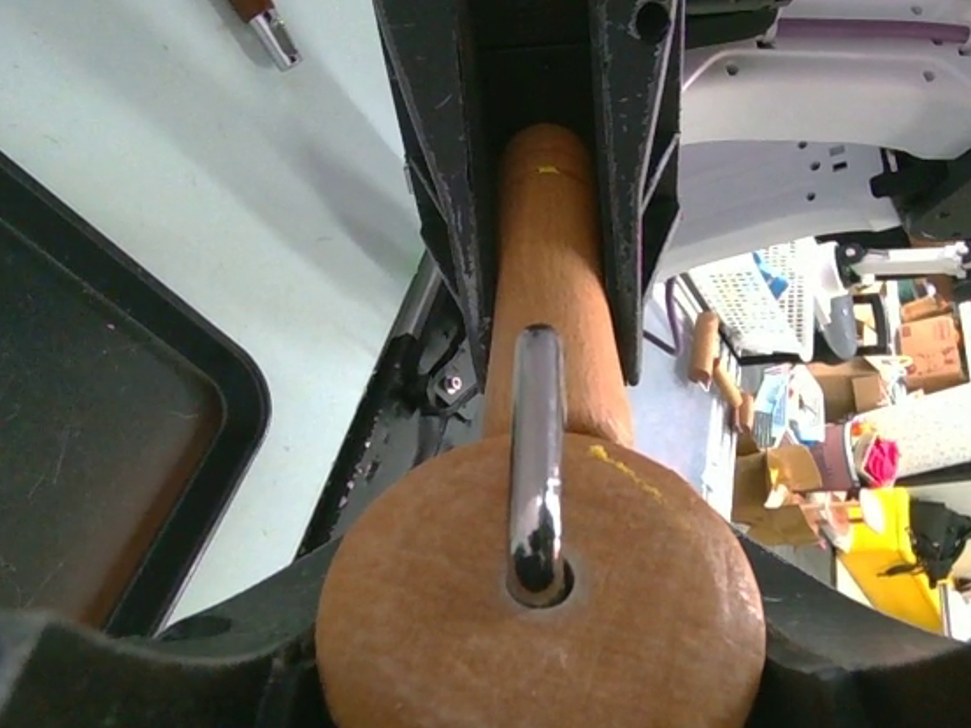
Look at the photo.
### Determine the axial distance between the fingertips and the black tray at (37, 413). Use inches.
around 5.4 inches

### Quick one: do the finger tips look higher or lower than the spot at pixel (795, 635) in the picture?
higher

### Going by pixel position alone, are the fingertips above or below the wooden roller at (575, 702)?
above

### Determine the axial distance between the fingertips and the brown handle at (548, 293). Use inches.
around 1.2 inches

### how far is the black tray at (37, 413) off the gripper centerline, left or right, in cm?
left by 24.5 centimetres

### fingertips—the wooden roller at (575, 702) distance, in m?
around 0.081 metres

